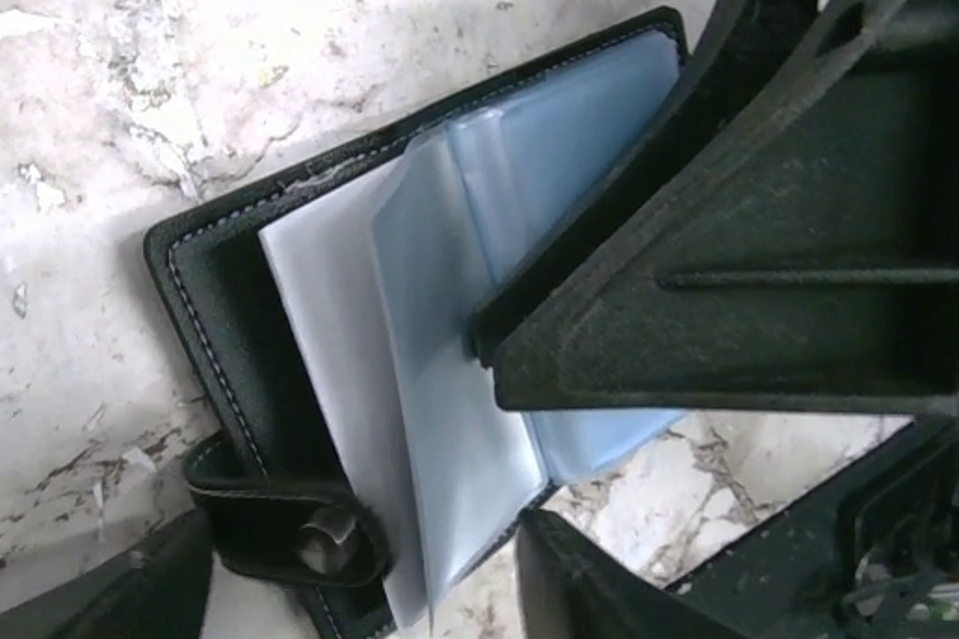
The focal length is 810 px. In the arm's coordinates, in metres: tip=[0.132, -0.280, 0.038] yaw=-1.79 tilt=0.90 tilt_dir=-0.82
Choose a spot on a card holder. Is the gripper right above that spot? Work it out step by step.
Card holder: pixel (300, 535)
Where the gripper would land: (364, 526)
Offset right in the image ≈ -0.015 m
Offset up in the image ≈ 0.002 m
Image right, in the arm's axes = (cos(yaw), sin(yaw)) = (cos(-1.79), sin(-1.79)) = (-0.217, -0.976)
Image up, in the arm's axes = (-sin(yaw), cos(yaw)) = (0.976, -0.217)
Move = offset right × image right + offset up × image up = -0.015 × (-0.217, -0.976) + 0.002 × (0.976, -0.217) = (0.005, 0.014) m
Target = tip + move = (0.132, -0.280) + (0.005, 0.014) = (0.137, -0.266) m
Distance to move = √(0.005² + 0.014²) = 0.015 m
Lined up (within 0.02 m)? 0.015 < 0.02, so yes
